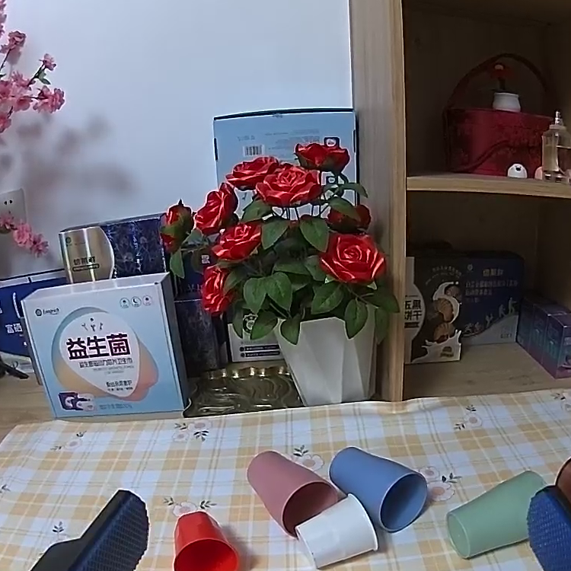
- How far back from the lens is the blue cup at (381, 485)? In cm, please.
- 47.4 cm
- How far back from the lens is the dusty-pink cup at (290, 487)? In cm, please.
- 47.1 cm
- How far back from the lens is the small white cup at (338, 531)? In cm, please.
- 43.5 cm
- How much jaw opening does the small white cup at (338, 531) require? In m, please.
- 0.070 m
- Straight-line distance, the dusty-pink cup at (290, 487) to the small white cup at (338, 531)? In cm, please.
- 7.0 cm
